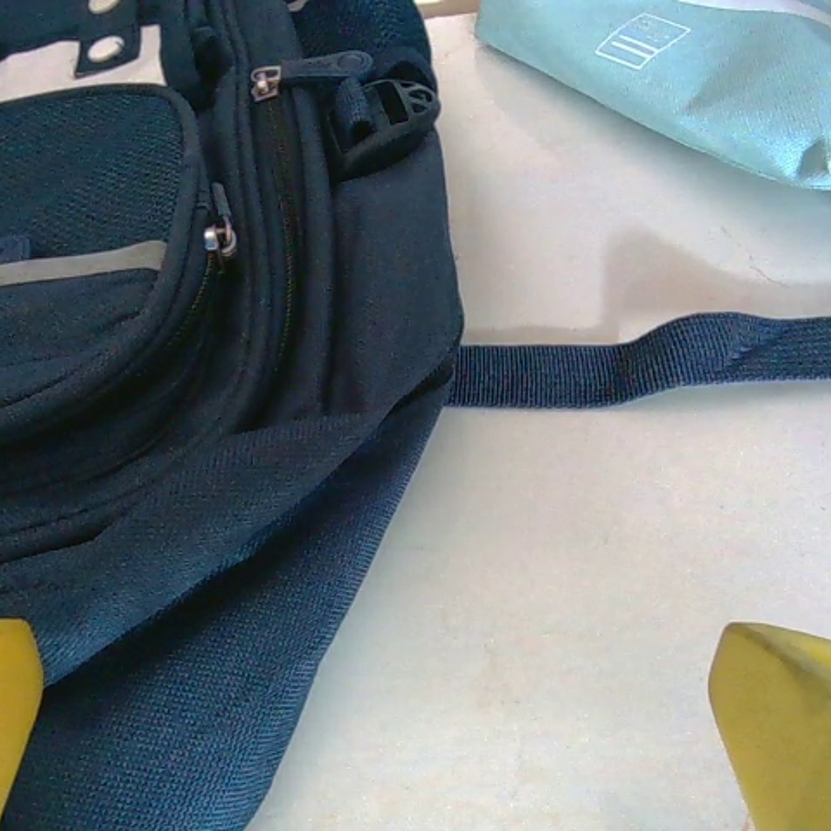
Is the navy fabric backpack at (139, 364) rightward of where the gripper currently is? No
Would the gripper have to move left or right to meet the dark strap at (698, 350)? right
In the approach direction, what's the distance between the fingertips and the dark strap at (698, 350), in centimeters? 10.7
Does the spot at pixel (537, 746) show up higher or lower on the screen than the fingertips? Lower
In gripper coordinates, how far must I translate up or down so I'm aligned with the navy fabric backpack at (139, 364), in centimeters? 2.1 up
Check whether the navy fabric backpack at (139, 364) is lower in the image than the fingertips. No
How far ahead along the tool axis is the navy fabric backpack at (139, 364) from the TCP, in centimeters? 5.5
